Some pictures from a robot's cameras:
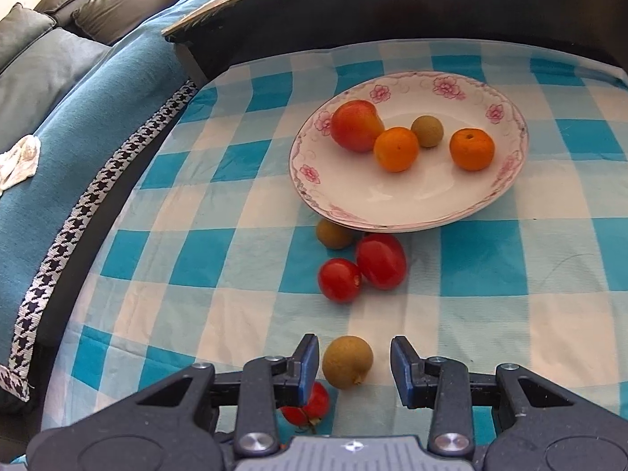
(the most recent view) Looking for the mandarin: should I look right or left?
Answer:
right
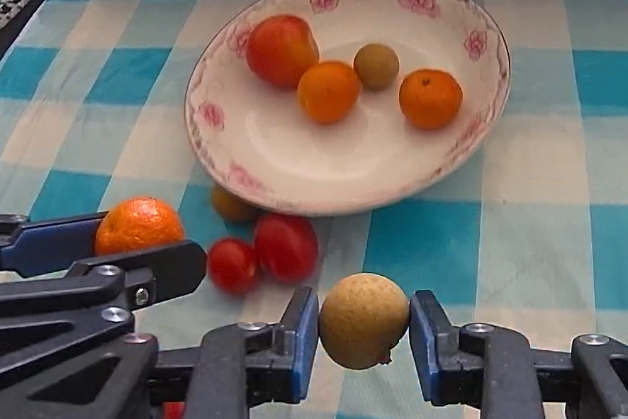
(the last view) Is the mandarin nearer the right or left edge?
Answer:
left
